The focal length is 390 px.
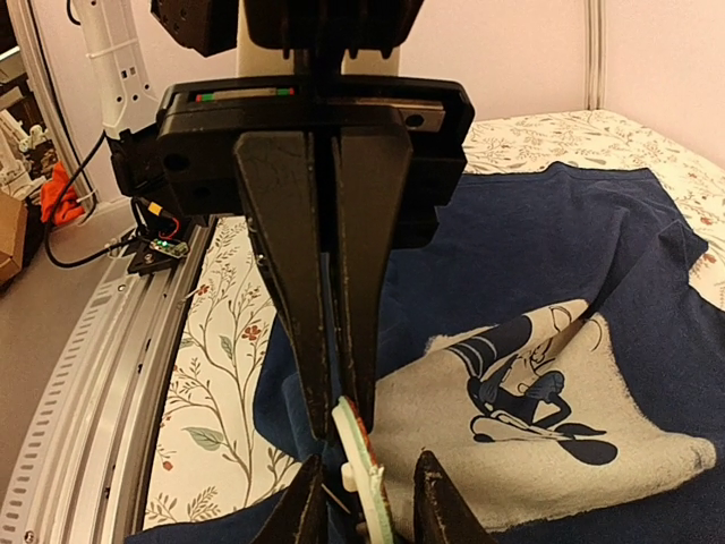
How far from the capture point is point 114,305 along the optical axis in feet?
1.14

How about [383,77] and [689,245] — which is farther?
[689,245]

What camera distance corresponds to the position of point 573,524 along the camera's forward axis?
12.6 cm

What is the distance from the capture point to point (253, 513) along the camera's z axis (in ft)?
0.56

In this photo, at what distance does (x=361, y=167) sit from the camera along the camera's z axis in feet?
0.31

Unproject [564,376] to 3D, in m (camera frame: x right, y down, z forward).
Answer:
(0.115, 0.062, 0.197)

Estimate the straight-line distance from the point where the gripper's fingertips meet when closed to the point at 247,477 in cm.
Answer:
13.7

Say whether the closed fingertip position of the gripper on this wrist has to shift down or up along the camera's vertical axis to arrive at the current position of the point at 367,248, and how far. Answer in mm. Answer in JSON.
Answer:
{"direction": "up", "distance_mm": 57}

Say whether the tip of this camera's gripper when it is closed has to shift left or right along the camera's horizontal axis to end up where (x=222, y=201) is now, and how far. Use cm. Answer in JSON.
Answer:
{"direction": "left", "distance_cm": 5.0}

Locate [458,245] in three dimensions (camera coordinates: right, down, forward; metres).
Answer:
(0.081, -0.021, 0.329)

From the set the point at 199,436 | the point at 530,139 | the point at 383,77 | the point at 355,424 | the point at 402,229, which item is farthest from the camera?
the point at 530,139

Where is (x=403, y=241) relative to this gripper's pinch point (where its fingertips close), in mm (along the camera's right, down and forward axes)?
(14, -64, 62)

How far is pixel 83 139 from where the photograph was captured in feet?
1.80

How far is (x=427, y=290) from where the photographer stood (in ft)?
0.95

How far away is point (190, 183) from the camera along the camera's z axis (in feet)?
0.37

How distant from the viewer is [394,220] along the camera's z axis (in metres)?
0.10

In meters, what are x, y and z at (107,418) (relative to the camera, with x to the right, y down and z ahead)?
(-0.195, 0.113, 0.233)

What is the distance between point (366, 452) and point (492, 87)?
71.0 centimetres

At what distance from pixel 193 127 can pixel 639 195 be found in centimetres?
42.7

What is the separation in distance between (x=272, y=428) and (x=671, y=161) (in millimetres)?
580

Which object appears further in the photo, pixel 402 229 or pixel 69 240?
pixel 69 240

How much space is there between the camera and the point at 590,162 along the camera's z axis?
0.43 meters

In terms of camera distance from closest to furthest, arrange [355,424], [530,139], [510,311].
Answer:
[355,424] → [510,311] → [530,139]

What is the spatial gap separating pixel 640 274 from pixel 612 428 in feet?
0.46

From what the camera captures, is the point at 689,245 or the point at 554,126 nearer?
the point at 689,245
